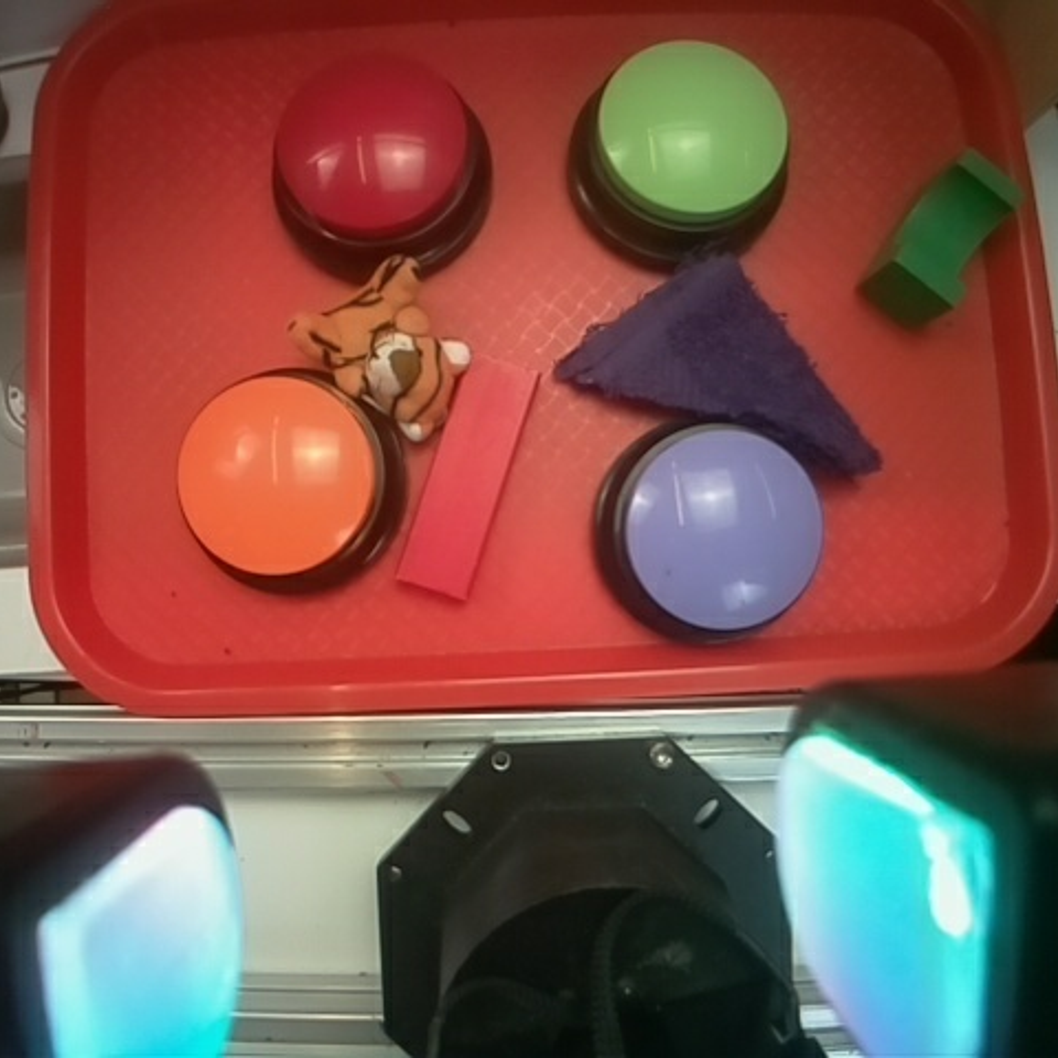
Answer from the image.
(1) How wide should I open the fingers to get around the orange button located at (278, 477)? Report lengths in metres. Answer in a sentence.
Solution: The orange button located at (278, 477) has a width of 0.070 m.
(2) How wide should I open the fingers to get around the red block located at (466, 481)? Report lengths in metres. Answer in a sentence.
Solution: The red block located at (466, 481) has a width of 0.026 m.
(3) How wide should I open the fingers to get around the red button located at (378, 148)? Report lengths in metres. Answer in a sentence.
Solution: The red button located at (378, 148) has a width of 0.074 m.
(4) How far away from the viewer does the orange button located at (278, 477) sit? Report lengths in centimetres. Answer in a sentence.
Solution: The camera is separated from the orange button located at (278, 477) by 25.1 cm.
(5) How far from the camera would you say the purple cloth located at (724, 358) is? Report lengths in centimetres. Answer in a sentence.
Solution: Seen from the camera, the purple cloth located at (724, 358) lies at a depth of 27.1 cm.
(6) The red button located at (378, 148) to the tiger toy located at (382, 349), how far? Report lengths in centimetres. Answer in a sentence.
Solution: Measured point to point, the red button located at (378, 148) and the tiger toy located at (382, 349) are 7.3 cm apart.
